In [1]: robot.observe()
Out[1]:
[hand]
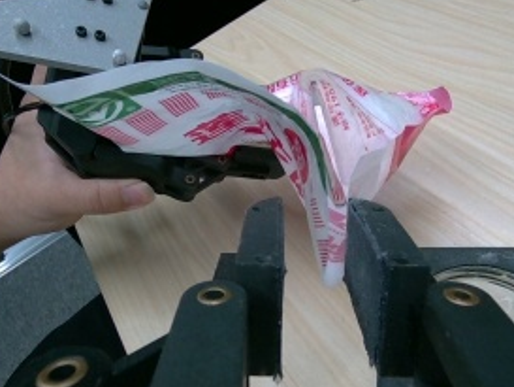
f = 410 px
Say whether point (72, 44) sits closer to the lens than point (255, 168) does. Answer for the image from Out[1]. yes
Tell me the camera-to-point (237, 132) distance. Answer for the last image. 0.186 meters
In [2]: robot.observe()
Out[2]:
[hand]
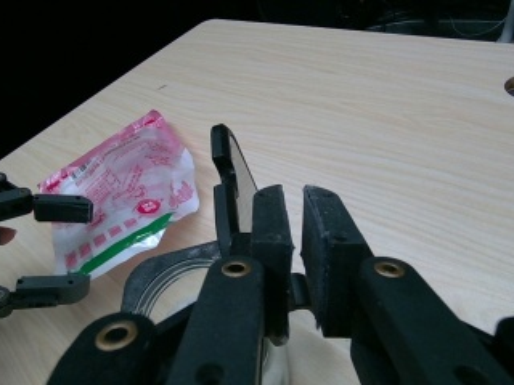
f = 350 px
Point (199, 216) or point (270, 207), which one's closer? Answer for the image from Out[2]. point (270, 207)
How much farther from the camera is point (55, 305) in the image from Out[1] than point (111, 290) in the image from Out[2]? 0.848 meters
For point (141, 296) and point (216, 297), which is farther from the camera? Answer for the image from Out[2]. point (141, 296)
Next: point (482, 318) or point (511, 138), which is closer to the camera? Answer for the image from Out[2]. point (482, 318)
